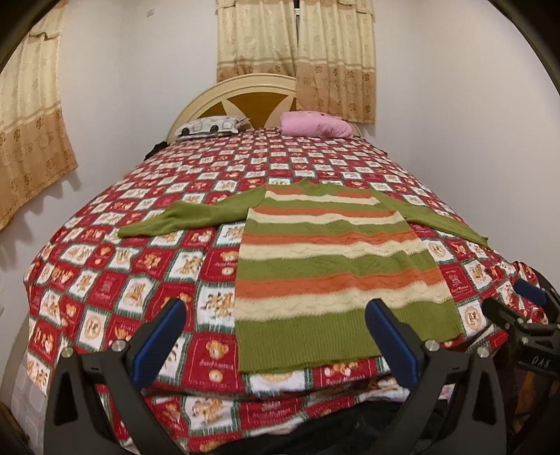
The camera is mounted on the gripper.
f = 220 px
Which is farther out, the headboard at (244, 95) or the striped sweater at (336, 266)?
The headboard

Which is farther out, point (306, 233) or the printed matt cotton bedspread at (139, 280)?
Point (306, 233)

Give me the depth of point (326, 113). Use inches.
66 inches

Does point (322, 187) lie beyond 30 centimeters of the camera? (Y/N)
Y

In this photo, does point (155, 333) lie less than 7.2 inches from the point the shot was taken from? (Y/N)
Y

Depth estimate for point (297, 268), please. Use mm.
366 millimeters

